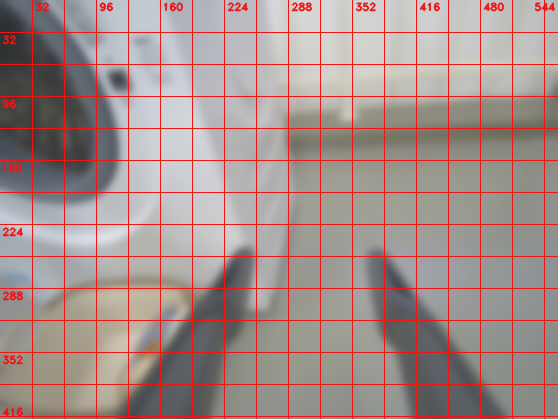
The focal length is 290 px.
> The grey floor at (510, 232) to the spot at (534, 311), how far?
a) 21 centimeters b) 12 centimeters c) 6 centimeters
a
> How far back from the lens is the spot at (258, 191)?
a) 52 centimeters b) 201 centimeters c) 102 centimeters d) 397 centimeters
a
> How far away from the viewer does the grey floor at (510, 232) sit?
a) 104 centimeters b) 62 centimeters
b
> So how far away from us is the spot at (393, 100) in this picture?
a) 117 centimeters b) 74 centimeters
a
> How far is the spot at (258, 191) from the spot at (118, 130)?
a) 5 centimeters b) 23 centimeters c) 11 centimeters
b
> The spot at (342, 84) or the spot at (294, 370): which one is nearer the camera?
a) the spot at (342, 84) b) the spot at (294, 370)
b
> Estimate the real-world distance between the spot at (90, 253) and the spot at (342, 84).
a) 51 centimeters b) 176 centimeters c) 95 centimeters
c
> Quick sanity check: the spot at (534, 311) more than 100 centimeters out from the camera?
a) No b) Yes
a
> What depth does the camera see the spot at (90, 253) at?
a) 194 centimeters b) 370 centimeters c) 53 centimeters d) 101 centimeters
c
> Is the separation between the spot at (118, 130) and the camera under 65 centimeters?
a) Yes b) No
a
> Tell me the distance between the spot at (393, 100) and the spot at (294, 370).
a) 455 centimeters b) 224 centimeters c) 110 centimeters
c
